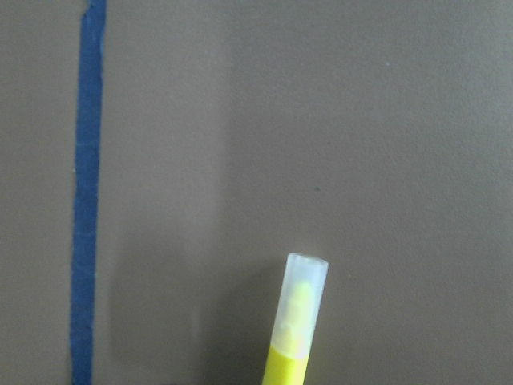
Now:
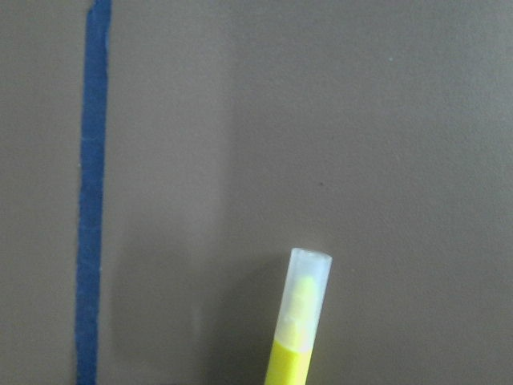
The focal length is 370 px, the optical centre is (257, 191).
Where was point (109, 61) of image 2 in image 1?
[104, 66]
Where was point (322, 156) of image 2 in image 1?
[319, 161]
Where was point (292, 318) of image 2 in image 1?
[289, 324]
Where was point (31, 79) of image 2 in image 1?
[25, 84]
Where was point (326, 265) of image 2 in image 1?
[323, 271]
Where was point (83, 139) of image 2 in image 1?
[78, 144]
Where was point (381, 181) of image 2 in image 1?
[378, 186]
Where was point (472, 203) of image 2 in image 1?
[469, 208]
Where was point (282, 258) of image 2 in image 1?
[278, 263]
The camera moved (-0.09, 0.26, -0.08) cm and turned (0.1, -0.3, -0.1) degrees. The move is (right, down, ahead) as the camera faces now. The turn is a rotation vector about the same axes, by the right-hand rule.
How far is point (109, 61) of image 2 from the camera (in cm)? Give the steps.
In image 1: (104, 66)
Lens distortion: small
Corrected for the turn = (104, 66) rotated by (-0.1, 0.3, 0.1) degrees = (107, 67)
Shift in y = 67 - 61 = 6 px, too small to triangulate
Estimated depth ≈ 15.0 cm
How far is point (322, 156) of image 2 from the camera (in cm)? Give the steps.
In image 1: (319, 161)
Lens distortion: small
Corrected for the turn = (319, 161) rotated by (-0.1, 0.3, 0.1) degrees = (321, 162)
Shift in y = 162 - 156 = 6 px, too small to triangulate
Estimated depth ≈ 15.0 cm
